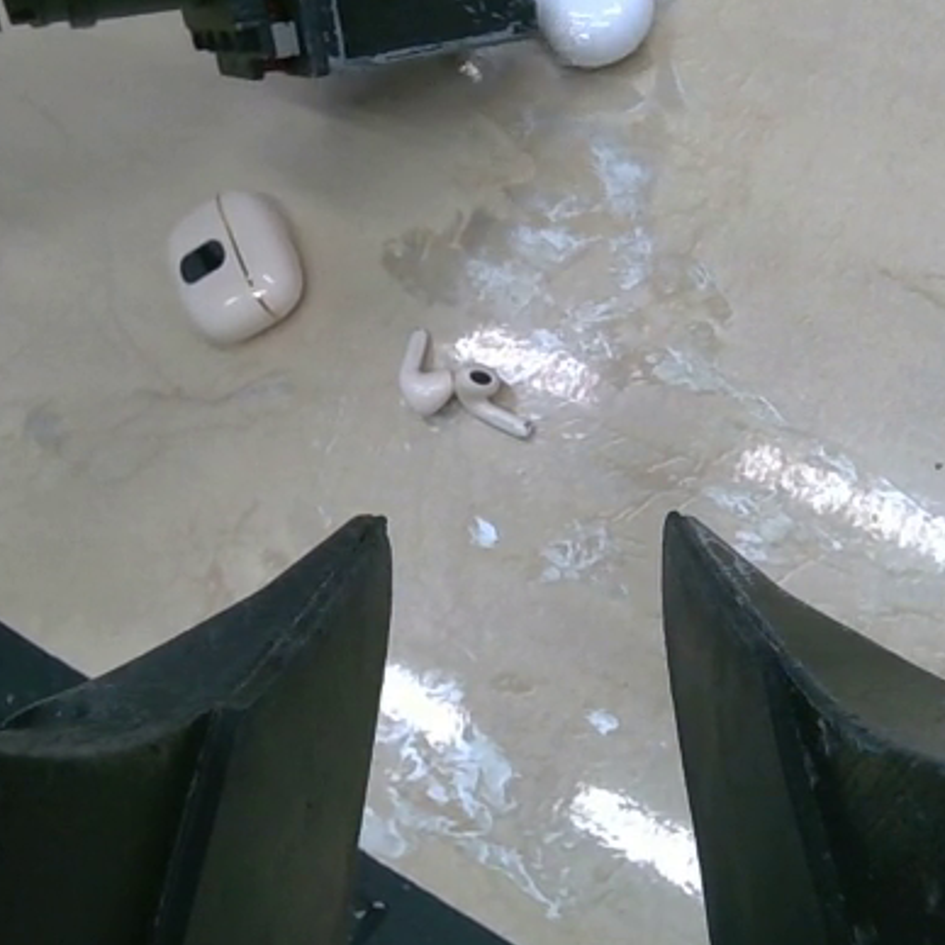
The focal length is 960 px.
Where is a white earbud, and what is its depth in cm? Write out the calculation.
Position in the image: (476, 383)
Endpoints: (402, 361), (528, 434)
Size in the image = sqrt((528 - 402)^2 + (434 - 361)^2) = 146 px
Actual size ≈ 5.0 cm
Depth = focal length * actual size / size in the image = 960 * 5.0 / 146 = 32.9 cm
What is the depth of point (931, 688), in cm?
8.2
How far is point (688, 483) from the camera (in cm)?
30.3
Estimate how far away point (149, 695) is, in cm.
7.8
